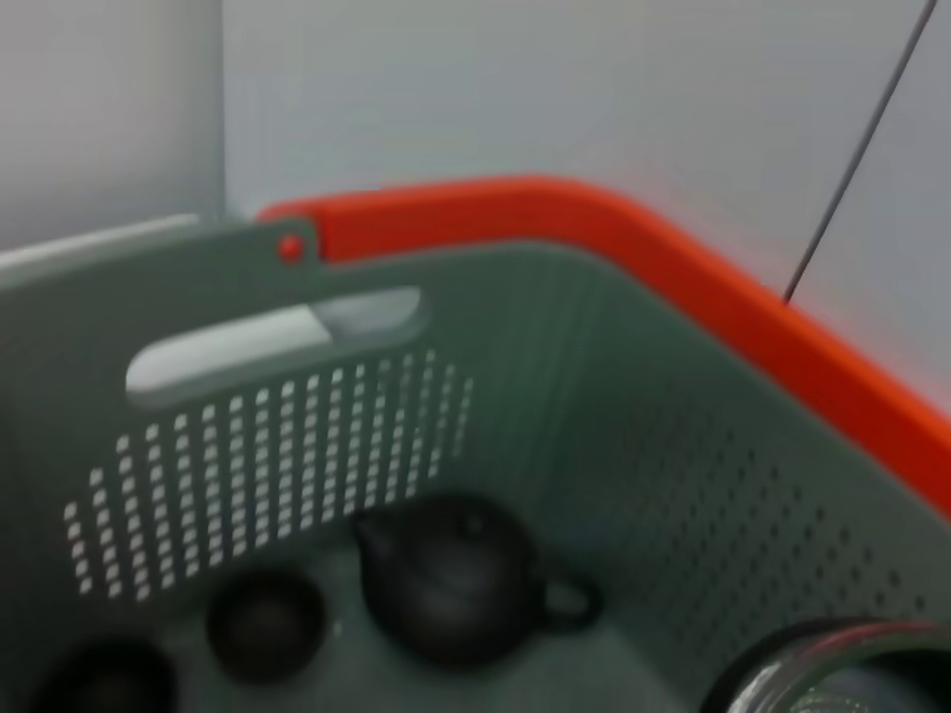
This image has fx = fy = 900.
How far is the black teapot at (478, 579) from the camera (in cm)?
39.1
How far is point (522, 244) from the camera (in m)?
0.355
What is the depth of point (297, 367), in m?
0.343
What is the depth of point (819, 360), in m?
0.300
